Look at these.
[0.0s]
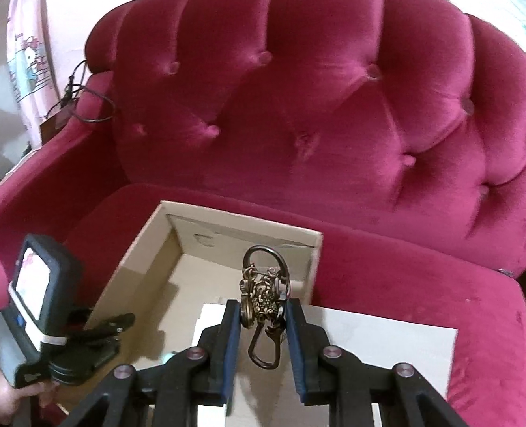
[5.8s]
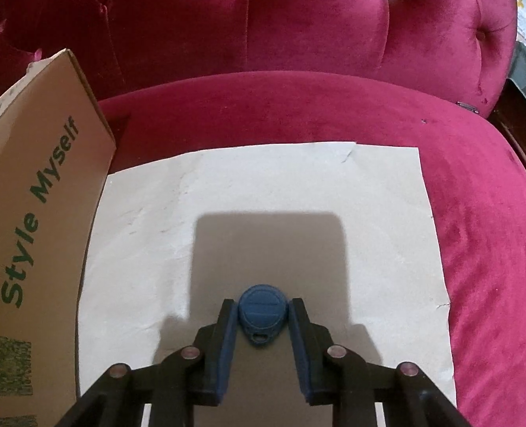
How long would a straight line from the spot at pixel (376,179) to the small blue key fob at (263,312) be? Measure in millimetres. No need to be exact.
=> roughly 118 millimeters
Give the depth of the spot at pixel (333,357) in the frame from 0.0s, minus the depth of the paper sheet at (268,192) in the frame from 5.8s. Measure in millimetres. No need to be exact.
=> -87 millimeters
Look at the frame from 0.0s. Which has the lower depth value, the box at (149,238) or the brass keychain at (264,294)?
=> the brass keychain
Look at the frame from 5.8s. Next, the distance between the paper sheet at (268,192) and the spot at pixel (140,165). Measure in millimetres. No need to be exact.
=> roughly 111 millimeters
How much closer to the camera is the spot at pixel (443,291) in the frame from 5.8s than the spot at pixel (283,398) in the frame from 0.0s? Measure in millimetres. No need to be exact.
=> 112 millimeters
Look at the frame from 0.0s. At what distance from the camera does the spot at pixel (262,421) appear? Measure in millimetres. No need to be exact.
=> roughly 211 millimeters
